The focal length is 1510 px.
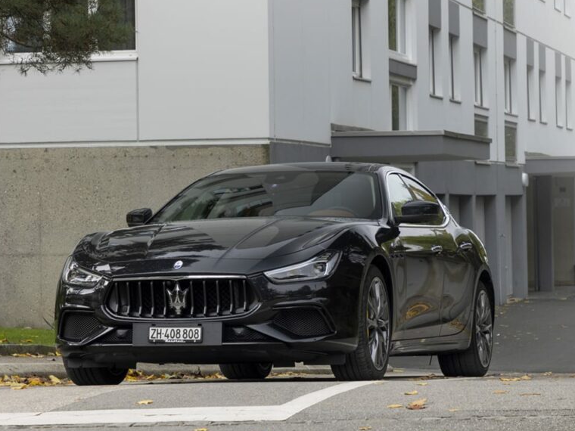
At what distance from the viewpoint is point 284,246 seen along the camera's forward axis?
919 cm

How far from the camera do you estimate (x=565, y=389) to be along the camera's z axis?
8.99m

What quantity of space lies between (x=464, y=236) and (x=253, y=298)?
3298mm

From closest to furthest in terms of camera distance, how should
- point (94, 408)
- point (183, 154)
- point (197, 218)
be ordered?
point (94, 408) → point (197, 218) → point (183, 154)

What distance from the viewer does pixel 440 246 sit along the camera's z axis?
1117cm

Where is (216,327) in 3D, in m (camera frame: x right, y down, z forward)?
(-0.43, 0.67, 9.09)

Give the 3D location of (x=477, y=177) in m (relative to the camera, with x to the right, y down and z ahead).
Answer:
(4.33, -0.87, 34.39)

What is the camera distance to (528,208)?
43.2 metres

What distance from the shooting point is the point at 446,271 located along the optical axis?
36.9 ft

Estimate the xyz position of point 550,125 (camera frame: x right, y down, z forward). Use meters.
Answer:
(7.72, -2.63, 44.06)

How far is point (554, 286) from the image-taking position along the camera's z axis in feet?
144

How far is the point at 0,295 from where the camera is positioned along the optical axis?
76.0 ft

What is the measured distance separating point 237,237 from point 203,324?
604 mm

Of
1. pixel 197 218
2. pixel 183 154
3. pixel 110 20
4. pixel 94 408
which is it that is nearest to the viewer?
pixel 94 408

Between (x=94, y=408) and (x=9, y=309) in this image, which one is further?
(x=9, y=309)

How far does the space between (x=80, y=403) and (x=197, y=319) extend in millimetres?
966

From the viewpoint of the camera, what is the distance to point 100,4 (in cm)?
1700

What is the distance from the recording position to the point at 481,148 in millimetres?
27429

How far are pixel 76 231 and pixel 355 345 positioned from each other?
45.4 ft

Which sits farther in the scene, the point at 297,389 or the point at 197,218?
the point at 197,218

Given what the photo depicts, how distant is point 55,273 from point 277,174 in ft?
41.4

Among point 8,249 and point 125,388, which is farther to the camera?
point 8,249

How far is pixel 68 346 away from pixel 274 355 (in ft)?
4.49
